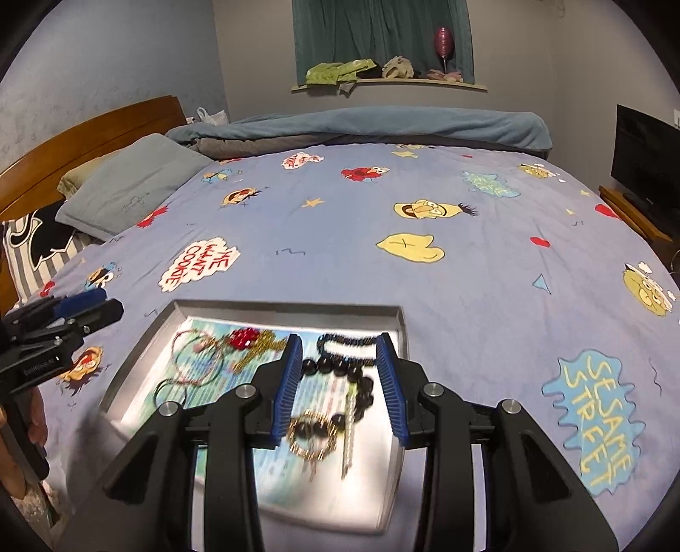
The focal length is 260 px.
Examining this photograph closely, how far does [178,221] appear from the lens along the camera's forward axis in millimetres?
593

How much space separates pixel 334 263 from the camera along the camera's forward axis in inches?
14.25

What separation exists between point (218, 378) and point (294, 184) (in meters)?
0.56

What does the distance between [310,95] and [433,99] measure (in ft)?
3.32

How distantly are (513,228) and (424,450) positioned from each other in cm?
38.9

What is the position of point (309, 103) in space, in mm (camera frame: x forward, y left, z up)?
(1845, 231, 1486)

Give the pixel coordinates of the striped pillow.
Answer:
(34, 259)

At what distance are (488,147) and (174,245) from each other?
43.69 inches

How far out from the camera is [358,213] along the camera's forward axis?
0.48 metres

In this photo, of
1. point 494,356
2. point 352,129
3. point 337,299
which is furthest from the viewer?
point 352,129

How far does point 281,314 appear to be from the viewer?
0.27m

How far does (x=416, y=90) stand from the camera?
162.5 centimetres

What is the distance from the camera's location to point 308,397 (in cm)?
20.9

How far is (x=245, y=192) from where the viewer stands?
0.68 m

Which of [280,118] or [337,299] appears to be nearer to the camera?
[337,299]

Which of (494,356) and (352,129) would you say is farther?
(352,129)

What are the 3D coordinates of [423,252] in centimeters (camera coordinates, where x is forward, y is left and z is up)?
(35.5, -12.3, 3.8)

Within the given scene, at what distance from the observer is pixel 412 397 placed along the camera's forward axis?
7.6cm

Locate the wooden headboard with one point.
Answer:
(85,140)
